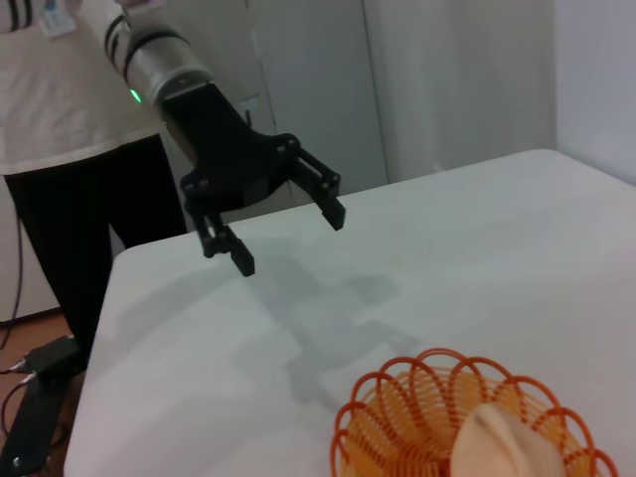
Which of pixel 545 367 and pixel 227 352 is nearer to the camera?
pixel 545 367

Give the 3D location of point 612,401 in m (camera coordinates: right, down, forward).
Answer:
(0.191, 0.108, 0.404)

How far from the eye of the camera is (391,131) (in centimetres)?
156.7

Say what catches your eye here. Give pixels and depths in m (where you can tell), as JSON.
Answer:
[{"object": "person", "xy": [71, 119]}, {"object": "pastry", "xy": [512, 443]}, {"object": "basket", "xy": [397, 416], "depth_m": 0.364}]

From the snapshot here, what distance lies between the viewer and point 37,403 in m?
1.494

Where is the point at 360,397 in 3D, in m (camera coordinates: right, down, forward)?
(0.024, 0.105, 0.401)

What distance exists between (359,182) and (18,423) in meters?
1.059

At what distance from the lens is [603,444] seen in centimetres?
37.4

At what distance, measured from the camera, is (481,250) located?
24.10 inches

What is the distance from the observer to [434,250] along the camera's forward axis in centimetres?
62.7

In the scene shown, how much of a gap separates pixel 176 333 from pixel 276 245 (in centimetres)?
17.6

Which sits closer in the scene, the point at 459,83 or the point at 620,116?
the point at 620,116

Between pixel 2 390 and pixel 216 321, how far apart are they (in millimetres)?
1384

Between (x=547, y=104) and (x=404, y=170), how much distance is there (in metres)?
0.707

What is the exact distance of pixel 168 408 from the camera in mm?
466

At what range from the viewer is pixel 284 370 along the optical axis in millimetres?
487

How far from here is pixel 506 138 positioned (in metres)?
0.984

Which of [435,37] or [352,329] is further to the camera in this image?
[435,37]
